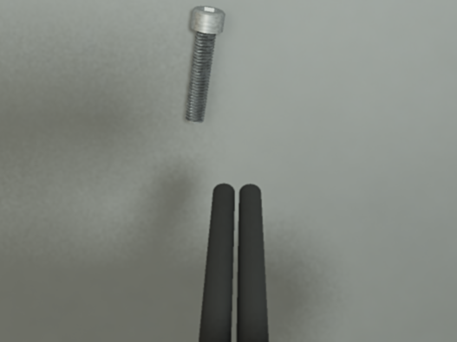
For the jaws to reach the bolt at x=202, y=59, they need to travel 18 mm to the left, 7 mm up and 116 mm forward.
I need to move sideways to line up with the point at x=375, y=338, and the move is 88 mm to the right.
In the gripper's forward direction, the gap from the tips to the point at x=375, y=338 measures 126 mm.
